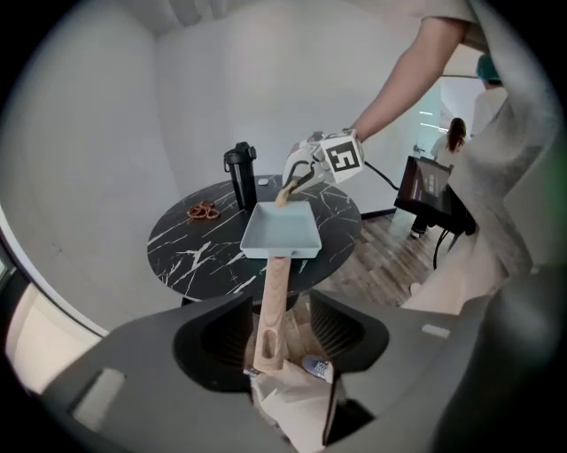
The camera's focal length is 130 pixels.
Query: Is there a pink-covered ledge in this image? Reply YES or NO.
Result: NO
